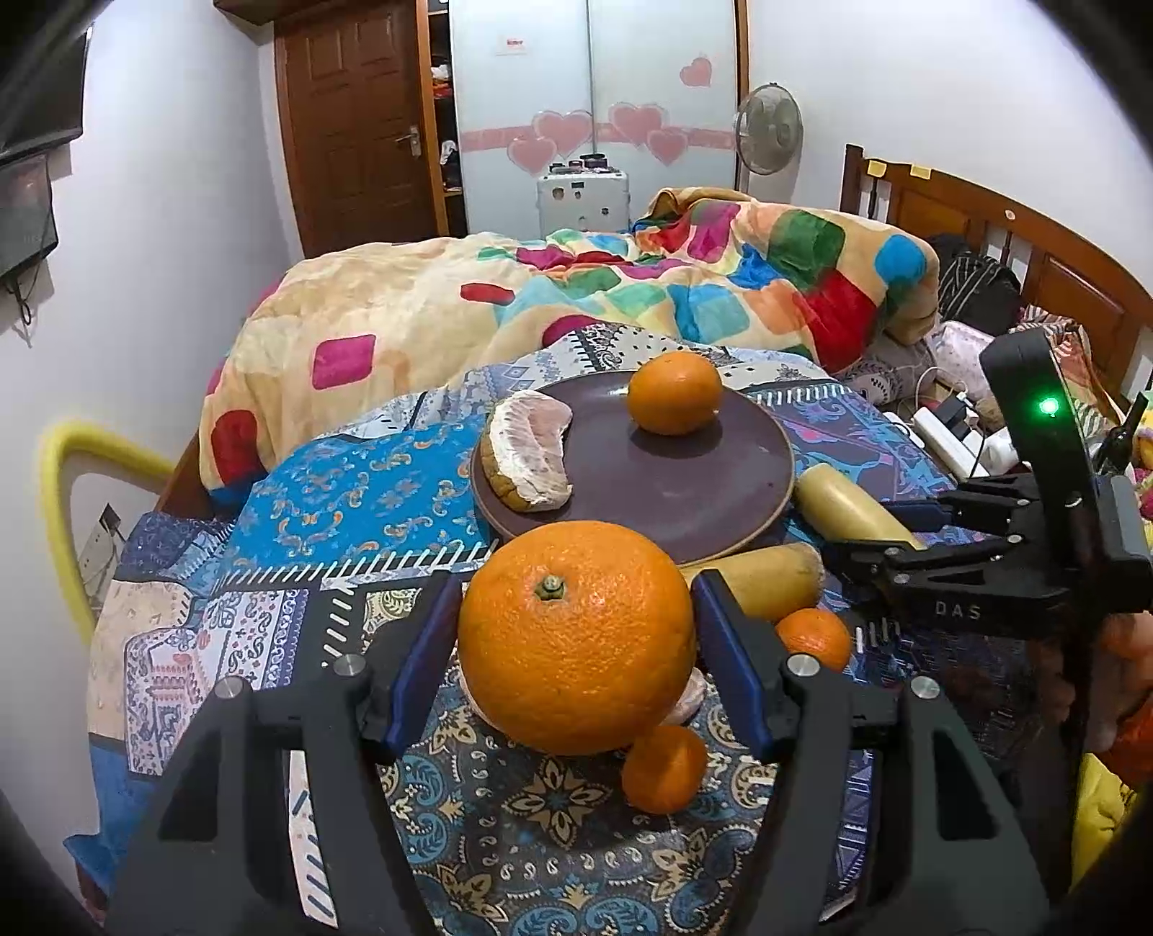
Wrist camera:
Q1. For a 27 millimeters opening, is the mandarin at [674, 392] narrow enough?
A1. no

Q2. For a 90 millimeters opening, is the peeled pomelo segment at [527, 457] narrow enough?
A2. yes

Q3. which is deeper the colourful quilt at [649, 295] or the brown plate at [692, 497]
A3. the colourful quilt

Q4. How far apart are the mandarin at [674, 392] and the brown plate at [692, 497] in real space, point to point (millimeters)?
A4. 65 millimeters

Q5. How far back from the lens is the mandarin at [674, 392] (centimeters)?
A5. 26.5 centimeters

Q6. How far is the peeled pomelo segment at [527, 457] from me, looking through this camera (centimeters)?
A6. 24.8 centimeters

